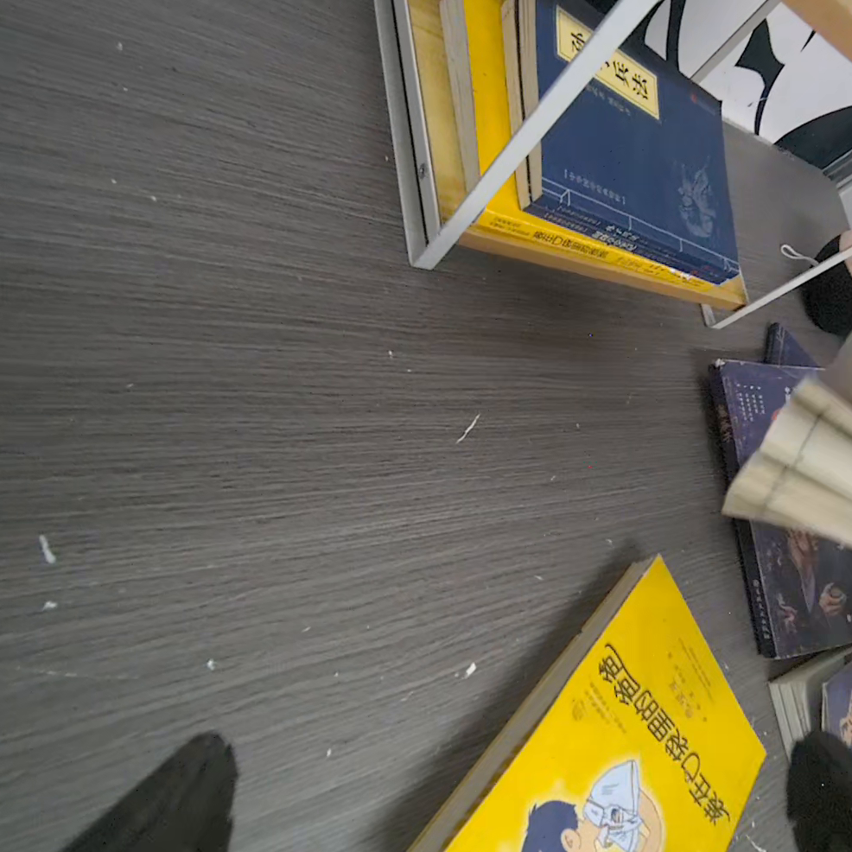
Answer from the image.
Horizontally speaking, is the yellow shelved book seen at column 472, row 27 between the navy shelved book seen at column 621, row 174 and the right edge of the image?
No.
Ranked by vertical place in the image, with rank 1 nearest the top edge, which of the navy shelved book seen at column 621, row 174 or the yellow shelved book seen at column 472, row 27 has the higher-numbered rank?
The navy shelved book.
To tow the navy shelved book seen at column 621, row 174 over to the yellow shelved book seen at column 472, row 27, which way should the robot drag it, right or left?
Left.
